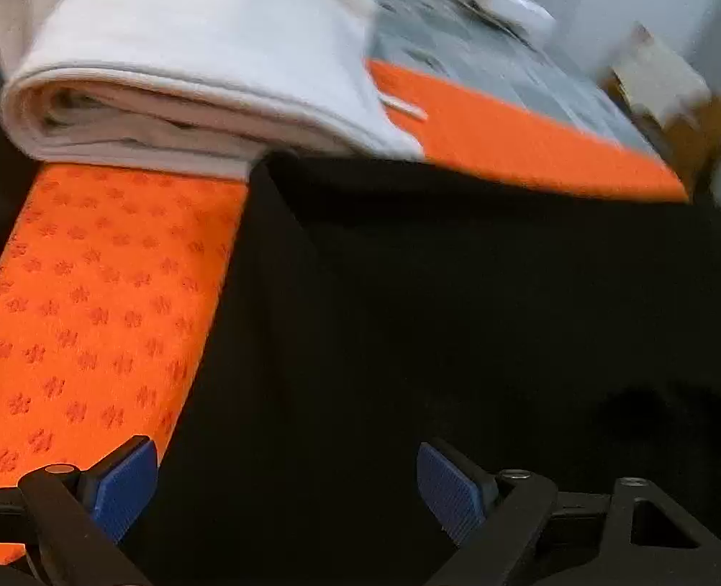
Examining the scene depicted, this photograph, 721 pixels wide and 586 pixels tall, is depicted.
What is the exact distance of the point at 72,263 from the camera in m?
0.270

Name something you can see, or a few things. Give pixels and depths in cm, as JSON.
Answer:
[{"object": "black garment", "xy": [478, 318], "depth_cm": 33.0}, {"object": "folded white garment", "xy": [197, 52], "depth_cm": 31.1}, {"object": "orange patterned mat", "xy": [96, 304], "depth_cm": 26.0}]

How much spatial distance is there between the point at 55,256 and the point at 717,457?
1.539ft

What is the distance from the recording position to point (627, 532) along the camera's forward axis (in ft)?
0.242

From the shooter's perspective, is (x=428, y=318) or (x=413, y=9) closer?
(x=428, y=318)

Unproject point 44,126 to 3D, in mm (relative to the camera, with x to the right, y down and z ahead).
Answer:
(-206, -114, 303)

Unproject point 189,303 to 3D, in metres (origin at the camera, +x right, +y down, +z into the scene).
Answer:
(-0.092, 0.005, 0.282)

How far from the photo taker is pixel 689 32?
1334 millimetres

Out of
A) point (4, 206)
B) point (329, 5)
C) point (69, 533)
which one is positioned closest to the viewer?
point (69, 533)

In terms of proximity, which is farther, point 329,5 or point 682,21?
point 682,21

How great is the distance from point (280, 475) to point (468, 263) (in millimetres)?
204

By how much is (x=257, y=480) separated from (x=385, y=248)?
170 millimetres

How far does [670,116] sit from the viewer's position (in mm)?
1227

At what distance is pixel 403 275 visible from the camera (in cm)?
32.9

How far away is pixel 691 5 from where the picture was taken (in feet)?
4.135

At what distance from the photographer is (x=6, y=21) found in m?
1.833

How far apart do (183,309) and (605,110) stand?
2.774ft

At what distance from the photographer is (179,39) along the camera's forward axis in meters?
0.314
